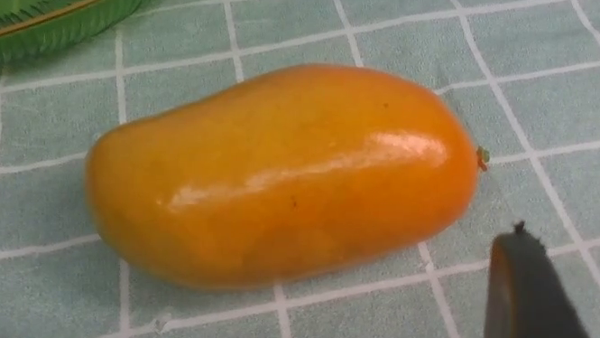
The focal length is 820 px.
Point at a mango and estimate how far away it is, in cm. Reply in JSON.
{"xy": [263, 186], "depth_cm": 22.6}
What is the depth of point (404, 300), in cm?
24.5
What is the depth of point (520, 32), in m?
0.332
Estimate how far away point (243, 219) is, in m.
0.227
